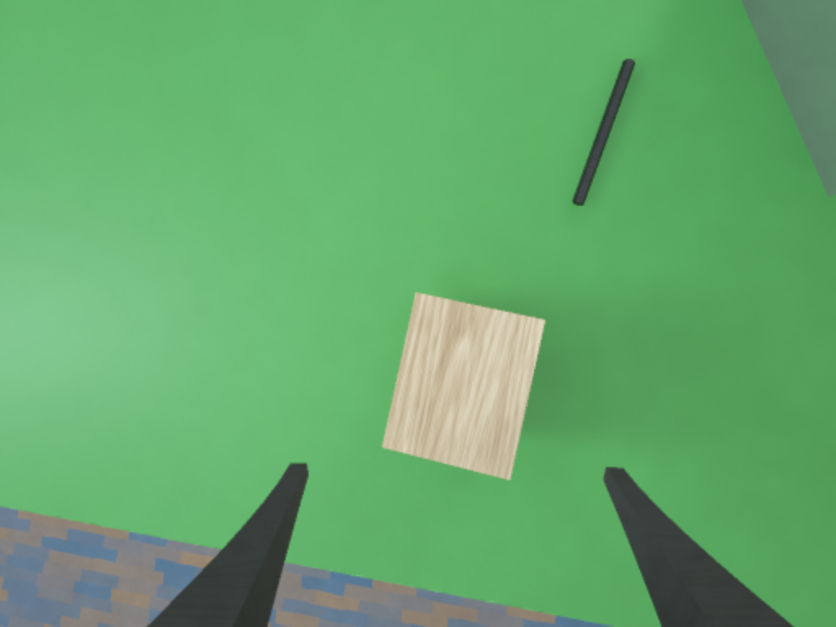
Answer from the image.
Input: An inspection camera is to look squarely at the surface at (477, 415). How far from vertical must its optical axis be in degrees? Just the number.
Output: 0
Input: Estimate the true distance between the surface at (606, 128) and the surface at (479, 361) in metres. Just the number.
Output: 0.148
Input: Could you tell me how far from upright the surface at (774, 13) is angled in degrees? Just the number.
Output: 0
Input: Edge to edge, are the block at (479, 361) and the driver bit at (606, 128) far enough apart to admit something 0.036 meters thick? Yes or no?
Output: Yes.
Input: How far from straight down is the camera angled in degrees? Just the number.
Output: 6
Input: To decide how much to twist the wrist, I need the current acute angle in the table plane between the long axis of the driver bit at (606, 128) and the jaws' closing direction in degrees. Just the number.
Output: 71
